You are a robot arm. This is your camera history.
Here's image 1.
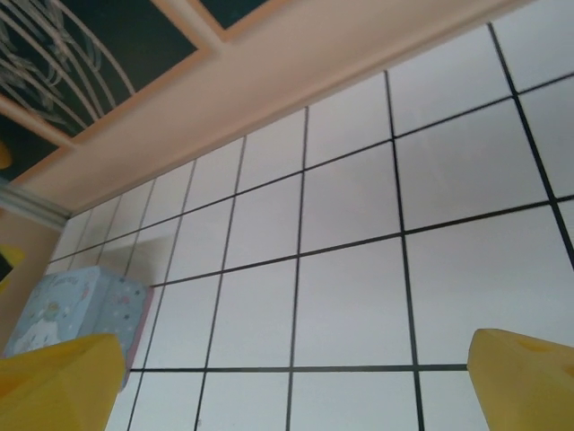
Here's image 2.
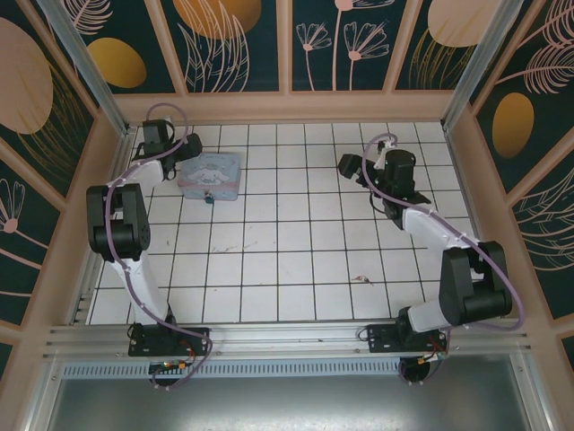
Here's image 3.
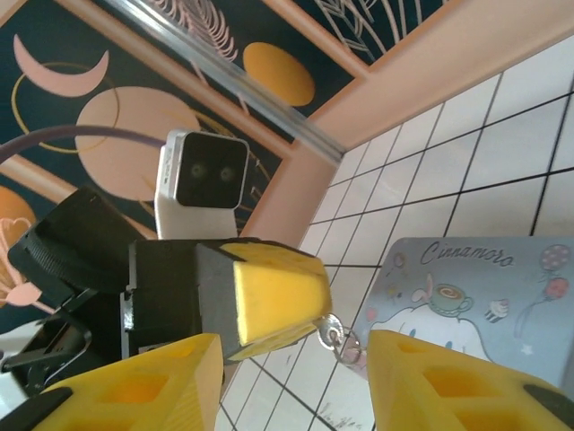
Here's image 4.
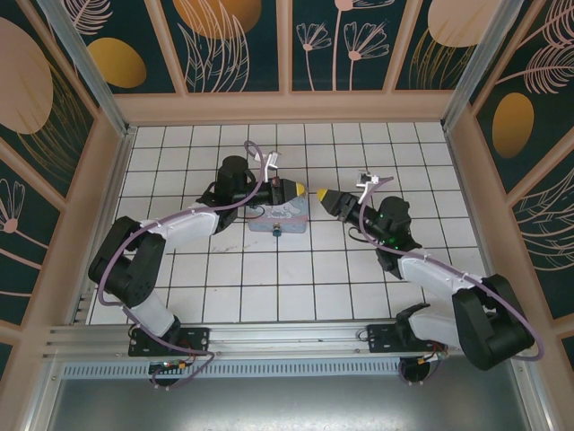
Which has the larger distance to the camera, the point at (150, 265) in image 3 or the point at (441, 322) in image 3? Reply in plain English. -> Checking the point at (150, 265) in image 3 against the point at (441, 322) in image 3, the farther from the camera turns out to be the point at (441, 322) in image 3.
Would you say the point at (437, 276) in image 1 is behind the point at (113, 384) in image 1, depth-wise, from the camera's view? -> yes
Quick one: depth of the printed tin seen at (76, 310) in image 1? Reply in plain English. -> Along the camera's viewing axis, the printed tin seen at (76, 310) in image 1 is 38.4 cm out.
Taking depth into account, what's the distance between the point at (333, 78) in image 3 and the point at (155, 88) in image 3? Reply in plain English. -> Taking depth into account, the point at (333, 78) in image 3 and the point at (155, 88) in image 3 are 38.7 cm apart.
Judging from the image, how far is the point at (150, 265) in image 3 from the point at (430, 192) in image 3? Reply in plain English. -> A straight line from the point at (150, 265) in image 3 to the point at (430, 192) in image 3 would be 39.7 cm long.
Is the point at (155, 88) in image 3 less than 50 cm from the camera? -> no
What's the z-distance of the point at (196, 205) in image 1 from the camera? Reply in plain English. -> The scene depth at the point at (196, 205) in image 1 is 47.7 cm.
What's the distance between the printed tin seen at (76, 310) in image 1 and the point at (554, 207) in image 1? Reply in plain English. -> The real-world distance between the printed tin seen at (76, 310) in image 1 and the point at (554, 207) in image 1 is approximately 44.6 cm.
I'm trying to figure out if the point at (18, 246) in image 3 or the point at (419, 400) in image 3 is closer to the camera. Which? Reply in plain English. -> In the depth comparison of the point at (18, 246) in image 3 and the point at (419, 400) in image 3, the closer one is the point at (419, 400) in image 3.
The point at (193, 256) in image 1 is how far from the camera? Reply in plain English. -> Along the camera's viewing axis, the point at (193, 256) in image 1 is 43.0 cm out.
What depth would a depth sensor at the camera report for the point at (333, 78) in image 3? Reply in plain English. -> The depth of the point at (333, 78) in image 3 is 70.0 cm.
